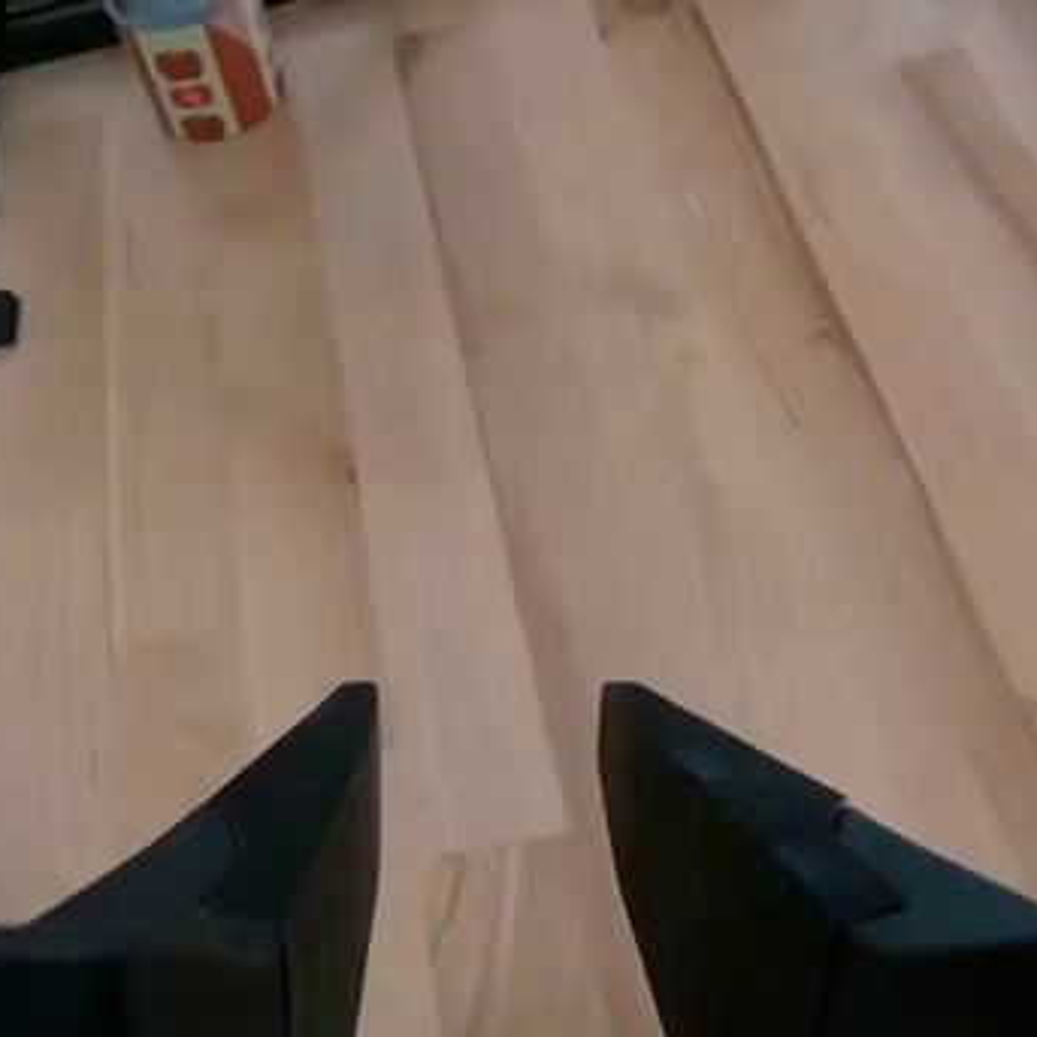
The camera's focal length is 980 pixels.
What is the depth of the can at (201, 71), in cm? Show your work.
Real size: about 5.9 cm
Endpoints: (140, 71), (276, 71)
Apparent size = 276 - 140 = 136 px
Depth = focal length * real size / apparent size = 980 * 5.9 / 136 = 42.5 cm
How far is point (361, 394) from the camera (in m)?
0.37
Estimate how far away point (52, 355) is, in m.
0.40
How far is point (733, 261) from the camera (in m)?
0.37
